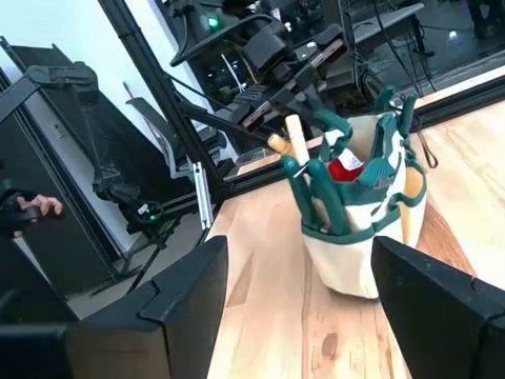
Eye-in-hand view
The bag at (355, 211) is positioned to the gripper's right.
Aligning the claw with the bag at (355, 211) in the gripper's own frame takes 59 mm right and 66 mm down.
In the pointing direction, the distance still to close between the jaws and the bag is 175 mm.
